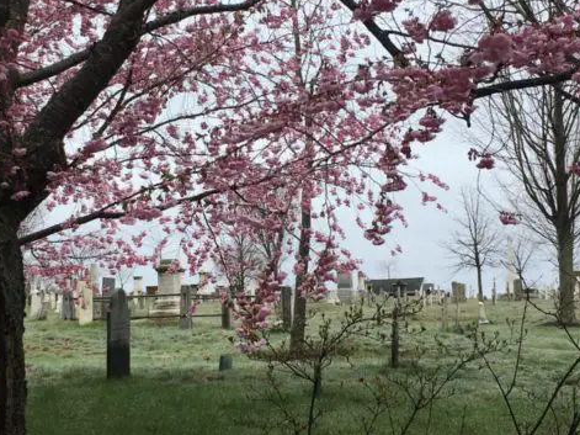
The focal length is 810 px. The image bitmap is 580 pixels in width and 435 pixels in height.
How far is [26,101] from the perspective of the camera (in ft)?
30.4

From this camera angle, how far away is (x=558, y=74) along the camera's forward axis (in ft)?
19.7

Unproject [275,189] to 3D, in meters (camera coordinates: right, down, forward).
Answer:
(-0.21, -0.39, 10.85)

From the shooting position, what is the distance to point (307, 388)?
419 inches

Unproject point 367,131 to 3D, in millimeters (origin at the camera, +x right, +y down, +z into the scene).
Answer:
(917, -1034, 9683)

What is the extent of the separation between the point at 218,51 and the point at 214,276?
6629 mm

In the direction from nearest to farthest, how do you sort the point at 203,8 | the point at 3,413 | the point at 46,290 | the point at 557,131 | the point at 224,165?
1. the point at 3,413
2. the point at 203,8
3. the point at 224,165
4. the point at 557,131
5. the point at 46,290

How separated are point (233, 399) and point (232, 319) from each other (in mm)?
10817

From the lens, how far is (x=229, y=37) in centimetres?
952

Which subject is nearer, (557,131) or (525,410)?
(525,410)

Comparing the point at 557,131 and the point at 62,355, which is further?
the point at 557,131

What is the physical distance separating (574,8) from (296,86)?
9.88ft

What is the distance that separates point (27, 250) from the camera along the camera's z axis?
590 inches

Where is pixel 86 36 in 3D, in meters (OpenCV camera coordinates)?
(-2.52, -2.24, 9.87)

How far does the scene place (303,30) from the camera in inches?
351

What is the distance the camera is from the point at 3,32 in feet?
17.7

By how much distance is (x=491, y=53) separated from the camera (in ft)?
14.3

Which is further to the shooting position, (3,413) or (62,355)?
(62,355)

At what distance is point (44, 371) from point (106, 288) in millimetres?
13427

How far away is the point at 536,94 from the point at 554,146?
6.45ft

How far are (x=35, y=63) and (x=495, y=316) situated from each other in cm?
1829

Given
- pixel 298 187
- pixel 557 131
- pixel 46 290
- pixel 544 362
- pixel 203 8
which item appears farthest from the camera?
pixel 46 290

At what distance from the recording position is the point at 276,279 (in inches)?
396
